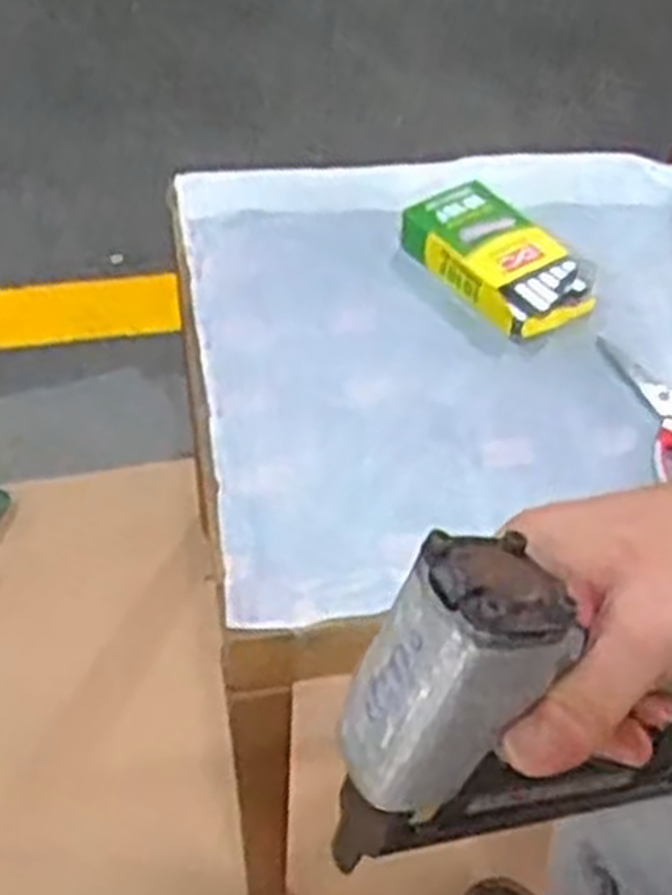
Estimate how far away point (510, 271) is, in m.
0.855
